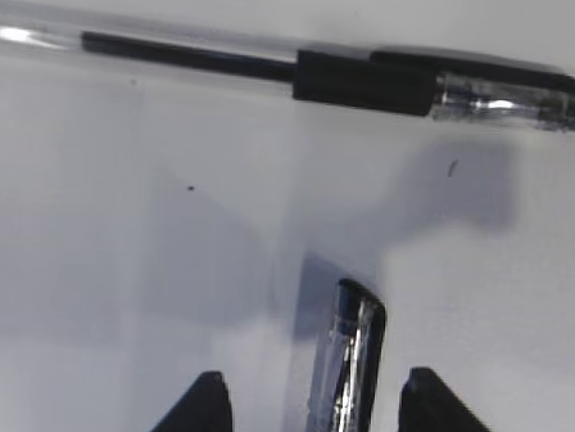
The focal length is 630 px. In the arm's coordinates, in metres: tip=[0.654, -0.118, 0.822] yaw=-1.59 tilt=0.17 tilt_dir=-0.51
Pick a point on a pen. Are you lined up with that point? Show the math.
Pen: at (343, 396)
Where the gripper would land: (300, 330)
Offset right in the image: about 0.009 m
Offset up in the image: about -0.013 m
Image right, in the arm's axes = (cos(yaw), sin(yaw)) = (cos(-1.59), sin(-1.59)) = (-0.019, -1.000)
Image up, in the arm's axes = (-sin(yaw), cos(yaw)) = (1.000, -0.019)
Move = offset right * image right + offset up * image up = 0.009 * (-0.019, -1.000) + (-0.013) * (1.000, -0.019) = (-0.013, -0.009) m
Goal = tip + move = (0.654, -0.118) + (-0.013, -0.009) = (0.641, -0.127) m
Distance to move = sqrt((-0.013)^2 + (-0.009)^2) = 0.016 m
Lined up (within 0.02 m)? 0.016 < 0.02, so yes
